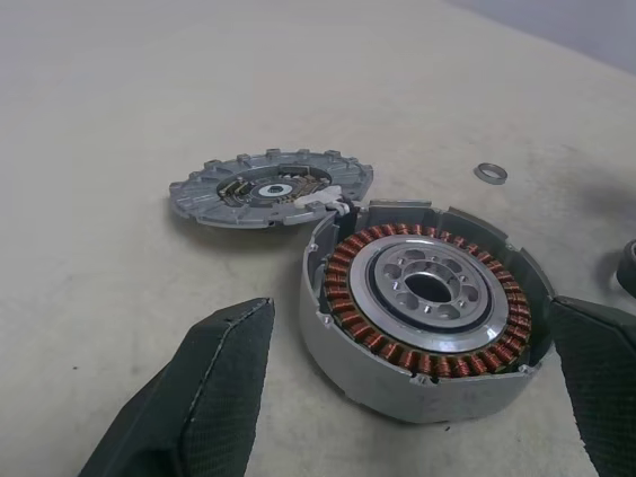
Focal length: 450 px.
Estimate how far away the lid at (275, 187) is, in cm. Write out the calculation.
Real size ≈ 7.7 cm
Endpoints: (170, 199), (372, 177)
Size in pixels = sqrt((372 - 170)^2 + (199 - 177)^2) = 203 px
Depth = focal length * real size / size in pixels = 450 * 7.7 / 203 = 17.1 cm
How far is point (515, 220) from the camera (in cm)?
21.0
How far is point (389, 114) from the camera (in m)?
0.275
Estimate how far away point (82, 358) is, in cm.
12.1
